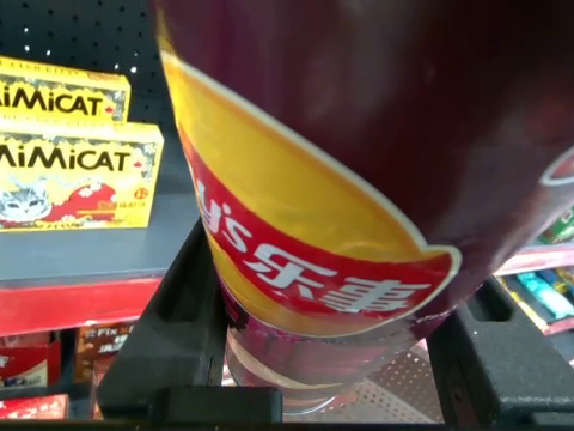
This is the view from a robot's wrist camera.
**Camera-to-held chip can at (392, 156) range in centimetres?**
4.2

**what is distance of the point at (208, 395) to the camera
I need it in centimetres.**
6.7

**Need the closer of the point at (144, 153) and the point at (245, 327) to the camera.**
point at (245, 327)

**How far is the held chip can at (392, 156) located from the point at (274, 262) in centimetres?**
2.7

